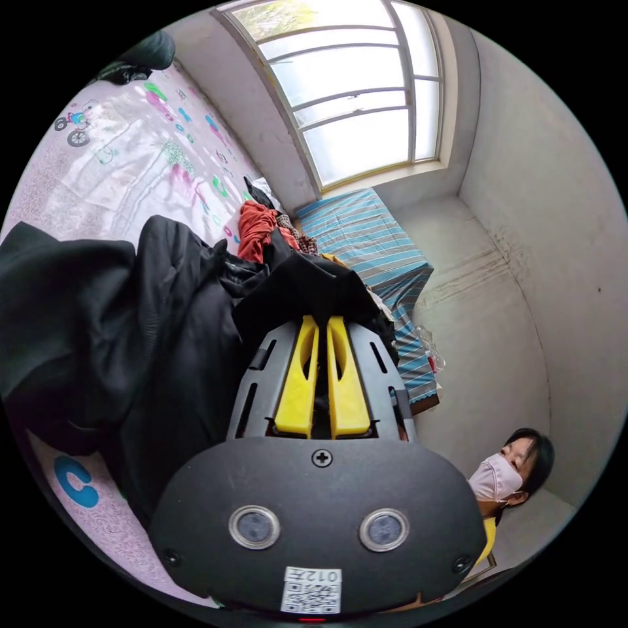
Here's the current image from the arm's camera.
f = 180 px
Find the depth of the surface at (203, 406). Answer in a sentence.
The camera is separated from the surface at (203, 406) by 18.6 cm.
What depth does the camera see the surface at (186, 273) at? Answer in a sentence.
The distance between the lens and the surface at (186, 273) is 22.4 cm.
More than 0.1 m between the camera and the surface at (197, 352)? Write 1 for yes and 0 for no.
1
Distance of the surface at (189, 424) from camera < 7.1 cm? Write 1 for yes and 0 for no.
0
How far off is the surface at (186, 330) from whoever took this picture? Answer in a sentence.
In this image, the depth of the surface at (186, 330) is roughly 20.5 cm.
